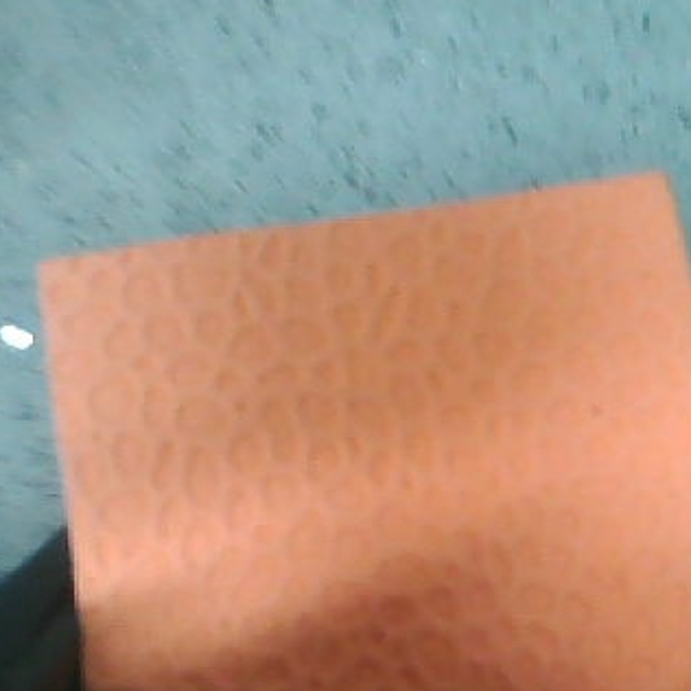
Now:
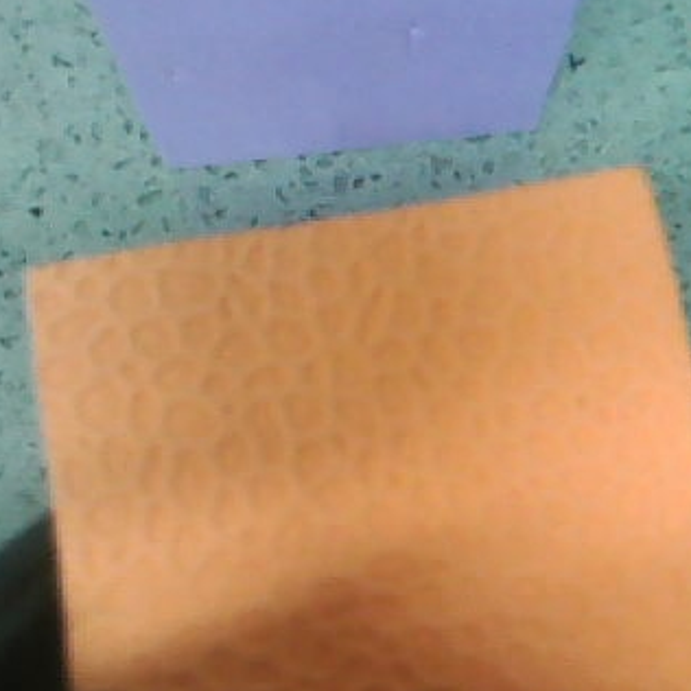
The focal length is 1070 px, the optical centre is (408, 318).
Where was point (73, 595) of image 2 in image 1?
moved
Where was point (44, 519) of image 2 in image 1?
on the gripper
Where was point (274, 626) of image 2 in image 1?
moved
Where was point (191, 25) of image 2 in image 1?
out of view
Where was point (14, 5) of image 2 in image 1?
out of view
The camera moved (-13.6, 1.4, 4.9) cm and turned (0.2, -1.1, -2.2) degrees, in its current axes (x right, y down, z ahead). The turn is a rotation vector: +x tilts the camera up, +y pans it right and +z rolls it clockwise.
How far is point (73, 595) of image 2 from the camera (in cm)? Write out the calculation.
Same point in image 1: it moved, so can't triangulate
Depth: about 8.9 cm
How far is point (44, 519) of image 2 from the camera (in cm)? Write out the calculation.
Same point in image 1: it moves with the camera, so can't triangulate
Depth: about 10.2 cm
